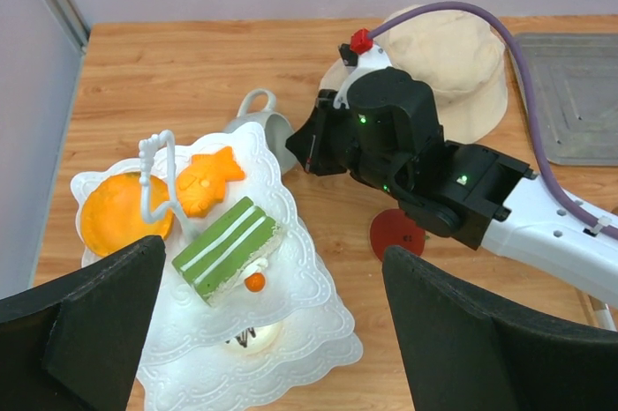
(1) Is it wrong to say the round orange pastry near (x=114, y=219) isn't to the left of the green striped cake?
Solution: yes
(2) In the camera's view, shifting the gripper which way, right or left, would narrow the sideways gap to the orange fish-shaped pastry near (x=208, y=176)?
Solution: left
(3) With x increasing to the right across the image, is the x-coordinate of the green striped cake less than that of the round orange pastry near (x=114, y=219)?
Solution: no
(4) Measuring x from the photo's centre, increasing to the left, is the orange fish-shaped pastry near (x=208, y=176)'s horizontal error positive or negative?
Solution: positive
